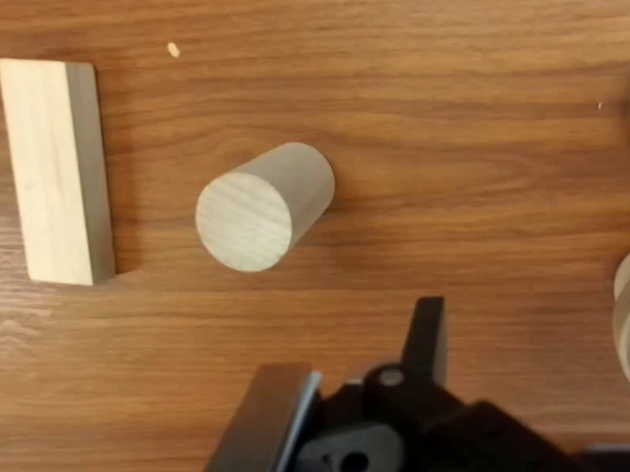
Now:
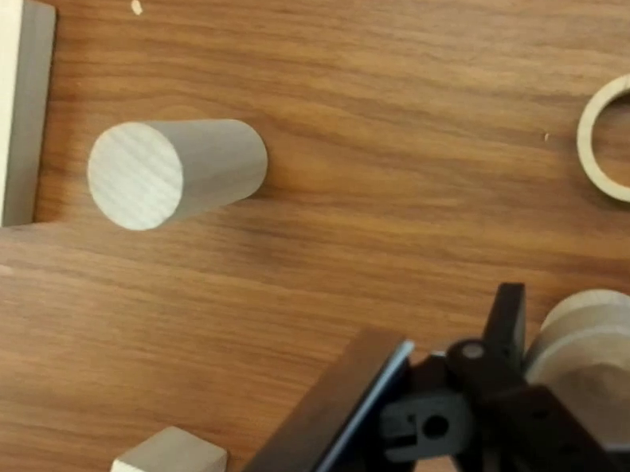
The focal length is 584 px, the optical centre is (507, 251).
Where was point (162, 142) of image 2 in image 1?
[263, 186]
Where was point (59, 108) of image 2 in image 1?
[117, 161]
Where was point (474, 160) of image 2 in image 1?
[533, 140]
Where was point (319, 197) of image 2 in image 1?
[390, 202]
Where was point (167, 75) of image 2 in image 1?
[218, 110]
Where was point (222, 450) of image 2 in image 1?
hidden
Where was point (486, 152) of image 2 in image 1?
[543, 130]
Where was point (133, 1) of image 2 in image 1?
[169, 45]
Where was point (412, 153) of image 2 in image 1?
[473, 144]
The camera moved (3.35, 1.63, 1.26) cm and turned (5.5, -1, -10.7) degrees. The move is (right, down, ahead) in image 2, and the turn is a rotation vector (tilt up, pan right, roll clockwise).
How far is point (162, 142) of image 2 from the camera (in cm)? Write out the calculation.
Same point in image 1: (263, 186)
Lens distortion: small
Corrected for the turn = (263, 186) rotated by (-5.5, 1, 10.7) degrees = (288, 200)
Parallax in x = 288 - 162 = 126 px
Pixels from centre = 288 - 507 = -219 px
Depth = (focal length * move right - pixels from centre * move ahead) / parallax = (584 * 3.35 - (-219) * 1.26) / 126 = (1956.4 - (-275.94)) / 126 = 2232.34 / 126 = 17.7 cm
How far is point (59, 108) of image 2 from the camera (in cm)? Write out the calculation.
Same point in image 1: (117, 161)
Lens distortion: small
Corrected for the turn = (117, 161) rotated by (-5.5, 1, 10.7) degrees = (155, 150)
Parallax in x = 155 - 59 = 96 px
Pixels from centre = 155 - 507 = -352 px
Depth = (focal length * move right - pixels from centre * move ahead) / parallax = (584 * 3.35 - (-352) * 1.26) / 96 = (1956.4 - (-443.52)) / 96 = 2399.92 / 96 = 25.0 cm
